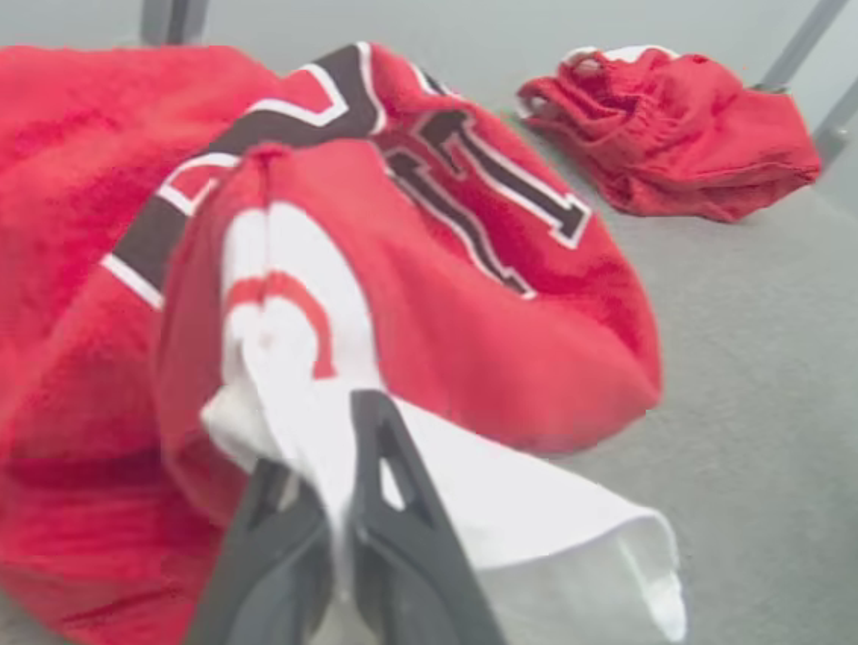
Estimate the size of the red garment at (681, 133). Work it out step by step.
Real size ≈ 16.5 cm
Edges: (527, 120), (812, 145)
Size in the image = √((812 − 527)² + (145 − 120)²) = 286 px
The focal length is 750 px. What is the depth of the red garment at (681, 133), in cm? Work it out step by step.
Distance from the camera = focal length × real size / size in the image = 750 × 16.5 / 286 = 43.3 cm
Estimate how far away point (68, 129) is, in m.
0.19
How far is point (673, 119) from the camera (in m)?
0.42
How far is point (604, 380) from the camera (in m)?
0.17
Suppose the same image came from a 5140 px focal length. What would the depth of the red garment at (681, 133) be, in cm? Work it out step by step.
Distance from the camera = focal length × real size / size in the image = 5140 × 16.5 / 286 = 296.5 cm
